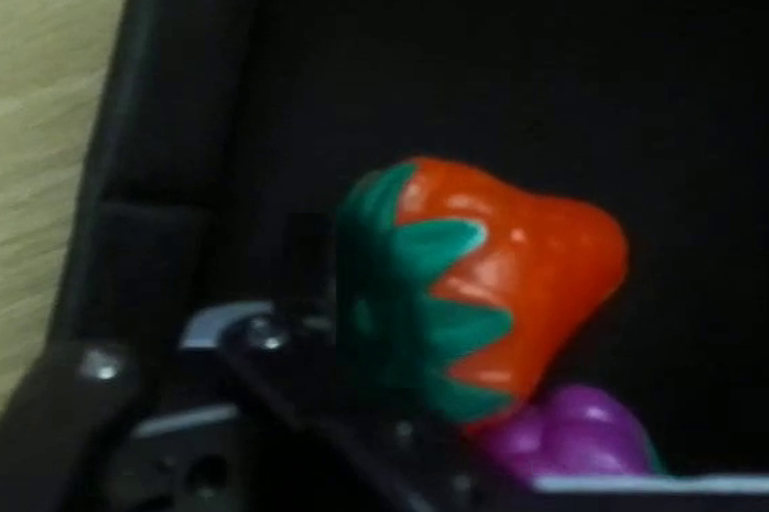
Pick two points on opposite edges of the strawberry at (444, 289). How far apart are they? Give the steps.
Actual size ≈ 3.8 cm
Endpoints: (336, 255), (577, 332)
Size in the image = sqrt((577 - 336)^2 + (332 - 255)^2) = 253 px
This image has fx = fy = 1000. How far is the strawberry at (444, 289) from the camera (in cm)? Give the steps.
Depth = focal length * actual size / size in the image = 1000 * 3.8 / 253 = 15.0 cm
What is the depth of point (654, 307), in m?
0.187
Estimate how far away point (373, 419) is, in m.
0.096
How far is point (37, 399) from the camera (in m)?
0.106
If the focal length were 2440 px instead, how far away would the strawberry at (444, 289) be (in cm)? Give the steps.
Depth = focal length * actual size / size in the image = 2440 * 3.8 / 253 = 36.6 cm
